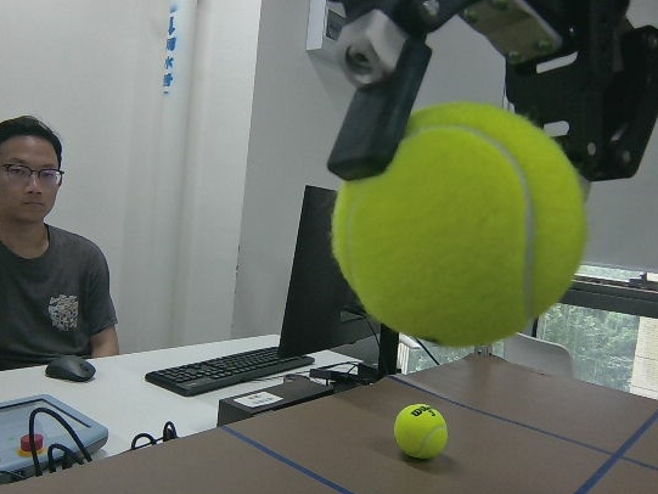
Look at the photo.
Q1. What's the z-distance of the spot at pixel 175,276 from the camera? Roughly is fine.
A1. Approx. 2.6m.

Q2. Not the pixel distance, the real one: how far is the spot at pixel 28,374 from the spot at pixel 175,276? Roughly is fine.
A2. Approx. 1.5m.

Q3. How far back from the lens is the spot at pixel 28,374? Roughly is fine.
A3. Approx. 1.2m.

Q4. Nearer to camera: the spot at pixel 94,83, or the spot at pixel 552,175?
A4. The spot at pixel 552,175.

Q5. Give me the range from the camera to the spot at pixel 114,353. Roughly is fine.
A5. Approx. 1.6m.

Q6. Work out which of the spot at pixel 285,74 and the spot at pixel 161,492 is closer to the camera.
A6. The spot at pixel 161,492.

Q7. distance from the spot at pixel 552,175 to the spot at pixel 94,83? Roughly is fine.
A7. Approx. 2.7m.

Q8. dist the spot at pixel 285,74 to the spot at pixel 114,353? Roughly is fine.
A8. Approx. 1.5m.

